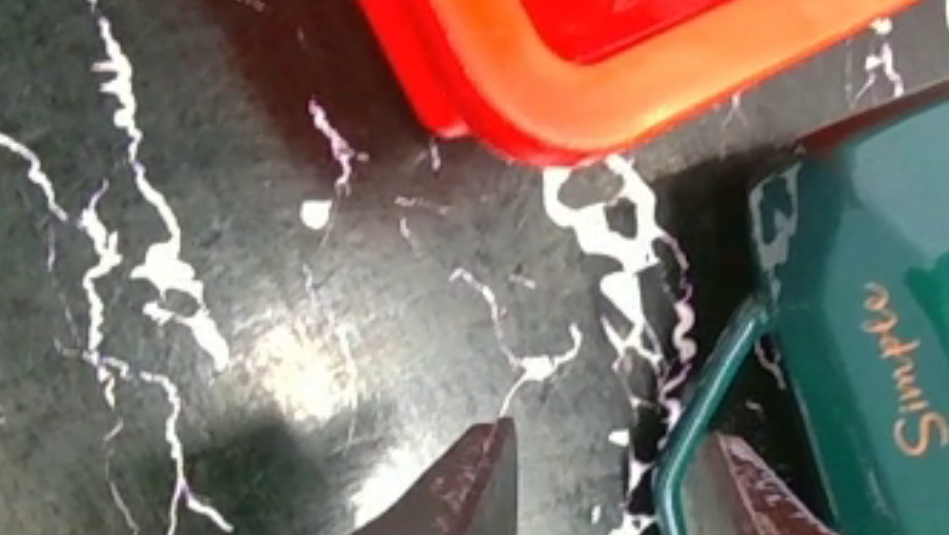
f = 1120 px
> Is my end effector aligned on the green mug inside 3.7 centimeters?
Nope.
> How far ahead of the fingertips, along the approach axis, is the green mug in centimetres? Leave out the unit.
5.9
